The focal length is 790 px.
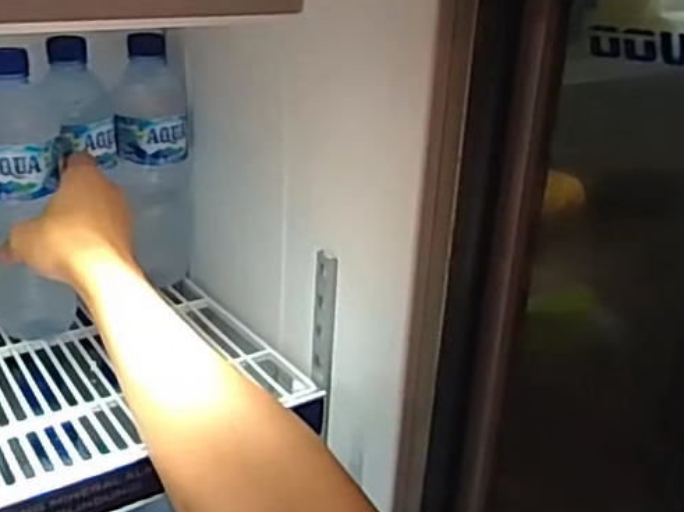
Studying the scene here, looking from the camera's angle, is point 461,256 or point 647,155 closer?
point 461,256

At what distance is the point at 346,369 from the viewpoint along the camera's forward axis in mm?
569

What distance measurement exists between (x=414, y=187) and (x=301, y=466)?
181 mm

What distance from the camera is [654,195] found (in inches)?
34.77

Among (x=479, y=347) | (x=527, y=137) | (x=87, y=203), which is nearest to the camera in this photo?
(x=527, y=137)

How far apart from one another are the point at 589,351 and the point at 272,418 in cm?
45.0

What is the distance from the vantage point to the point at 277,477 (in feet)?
1.224

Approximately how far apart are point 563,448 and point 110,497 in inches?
19.64

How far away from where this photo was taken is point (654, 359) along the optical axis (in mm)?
921

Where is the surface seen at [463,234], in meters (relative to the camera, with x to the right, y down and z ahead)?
(0.066, -0.012, 0.441)

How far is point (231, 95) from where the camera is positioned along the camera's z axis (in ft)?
2.045

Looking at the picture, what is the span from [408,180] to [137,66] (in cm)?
30.0

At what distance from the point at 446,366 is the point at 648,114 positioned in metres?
0.501

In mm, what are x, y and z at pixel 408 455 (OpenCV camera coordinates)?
(45, 135, 547)

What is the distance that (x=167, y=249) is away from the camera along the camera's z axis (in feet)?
2.448

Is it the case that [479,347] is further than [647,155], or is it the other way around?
[647,155]

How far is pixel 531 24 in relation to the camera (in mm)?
394

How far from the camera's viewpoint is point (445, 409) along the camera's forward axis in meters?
0.486

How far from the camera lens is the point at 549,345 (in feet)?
2.572

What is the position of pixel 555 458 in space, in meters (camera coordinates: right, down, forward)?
(0.209, 0.201, 0.812)

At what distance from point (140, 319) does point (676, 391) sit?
66.5 centimetres

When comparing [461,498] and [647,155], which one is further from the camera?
[647,155]

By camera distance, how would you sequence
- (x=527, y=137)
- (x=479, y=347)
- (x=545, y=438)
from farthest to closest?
(x=545, y=438), (x=479, y=347), (x=527, y=137)
